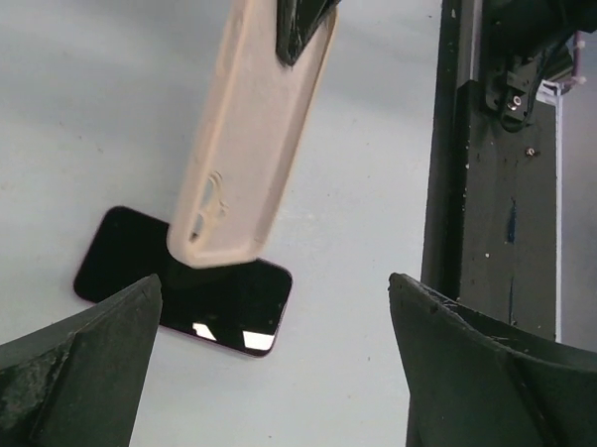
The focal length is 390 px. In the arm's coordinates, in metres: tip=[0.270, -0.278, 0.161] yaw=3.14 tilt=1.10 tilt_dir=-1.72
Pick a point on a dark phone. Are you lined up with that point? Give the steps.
Dark phone: at (230, 306)
Spot straight below the gripper: (224, 302)
Error right in the picture ≈ 0.004 m
Error up in the picture ≈ -0.003 m
Picture right, in the arm's axes = (cos(yaw), sin(yaw)) = (cos(3.14), sin(3.14)) = (-1.000, 0.002)
Picture up, in the arm's axes = (-sin(yaw), cos(yaw)) = (-0.002, -1.000)
Move = error right × picture right + error up × picture up = 0.004 × (-1.000, 0.002) + (-0.003) × (-0.002, -1.000) = (-0.004, 0.003) m
Goal = tip + move = (0.270, -0.278) + (-0.004, 0.003) = (0.266, -0.275) m
Length of the move = √((-0.004)² + 0.003²) = 0.005 m
Lined up (within 0.02 m)? 0.005 < 0.02, so yes
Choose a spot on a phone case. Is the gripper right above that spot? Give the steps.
Phone case: at (261, 98)
Spot straight below the gripper: (224, 302)
Error right in the picture ≈ -0.001 m
Error up in the picture ≈ 0.094 m
Picture right, in the arm's axes = (cos(yaw), sin(yaw)) = (cos(3.14), sin(3.14)) = (-1.000, 0.002)
Picture up, in the arm's axes = (-sin(yaw), cos(yaw)) = (-0.002, -1.000)
Move = error right × picture right + error up × picture up = -0.001 × (-1.000, 0.002) + 0.094 × (-0.002, -1.000) = (0.001, -0.094) m
Goal = tip + move = (0.270, -0.278) + (0.001, -0.094) = (0.271, -0.372) m
Length of the move = √(0.001² + (-0.094)²) = 0.094 m
Lined up (within 0.02 m)? 0.094 ≥ 0.02, so no
